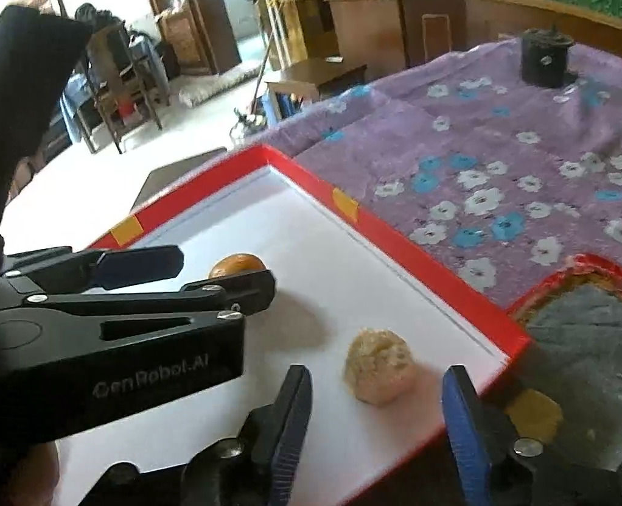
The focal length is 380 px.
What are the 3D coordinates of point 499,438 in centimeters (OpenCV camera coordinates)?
(4.2, 4.2, 7.0)

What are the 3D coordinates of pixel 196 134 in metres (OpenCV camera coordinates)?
(-0.798, -0.810, 2.407)

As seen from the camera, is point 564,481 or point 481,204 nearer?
point 564,481

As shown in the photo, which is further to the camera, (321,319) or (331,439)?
(321,319)

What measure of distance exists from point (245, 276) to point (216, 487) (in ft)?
0.321

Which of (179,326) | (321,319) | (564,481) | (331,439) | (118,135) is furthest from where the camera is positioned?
(118,135)

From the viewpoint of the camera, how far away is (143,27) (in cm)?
368.5

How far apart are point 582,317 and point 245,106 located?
2678 millimetres

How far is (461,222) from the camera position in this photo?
227 mm

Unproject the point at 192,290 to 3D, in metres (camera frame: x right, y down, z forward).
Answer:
(-0.041, 0.012, 0.125)

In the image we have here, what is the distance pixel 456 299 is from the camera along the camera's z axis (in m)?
0.162

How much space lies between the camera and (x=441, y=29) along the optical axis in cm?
119.5

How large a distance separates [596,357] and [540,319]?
0.035 metres

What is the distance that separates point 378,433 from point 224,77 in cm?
355.9

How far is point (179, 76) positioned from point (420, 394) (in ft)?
15.061

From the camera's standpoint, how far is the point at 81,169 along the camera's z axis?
275.7 centimetres

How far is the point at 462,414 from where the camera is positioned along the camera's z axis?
84 mm

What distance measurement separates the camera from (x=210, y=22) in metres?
3.033

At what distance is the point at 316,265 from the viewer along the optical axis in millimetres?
221

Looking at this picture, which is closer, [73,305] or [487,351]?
[73,305]

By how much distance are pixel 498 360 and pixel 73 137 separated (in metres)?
3.821

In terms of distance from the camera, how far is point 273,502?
64mm

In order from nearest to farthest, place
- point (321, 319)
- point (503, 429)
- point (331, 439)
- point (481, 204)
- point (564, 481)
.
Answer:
point (564, 481) → point (503, 429) → point (331, 439) → point (321, 319) → point (481, 204)
